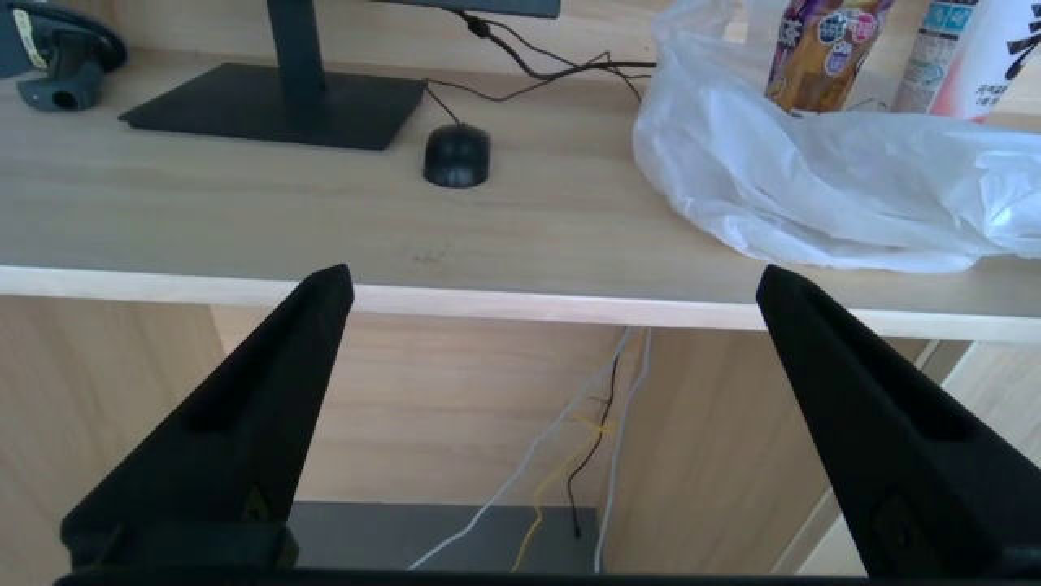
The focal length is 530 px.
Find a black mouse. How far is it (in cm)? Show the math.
Pixel: (457, 161)
Opposite edges: (426, 154), (488, 158)
Size in pixels = √((488 − 426)² + (158 − 154)²) = 62 px
True size ≈ 4.6 cm
Depth = focal length × true size / size in pixels = 530 × 4.6 / 62 = 39.3 cm
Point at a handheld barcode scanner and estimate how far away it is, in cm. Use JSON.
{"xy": [56, 41], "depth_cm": 48.2}
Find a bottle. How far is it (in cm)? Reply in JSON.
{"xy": [978, 41], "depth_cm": 31.7}
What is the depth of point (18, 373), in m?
0.515
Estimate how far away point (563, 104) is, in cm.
55.5
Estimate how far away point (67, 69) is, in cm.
45.6
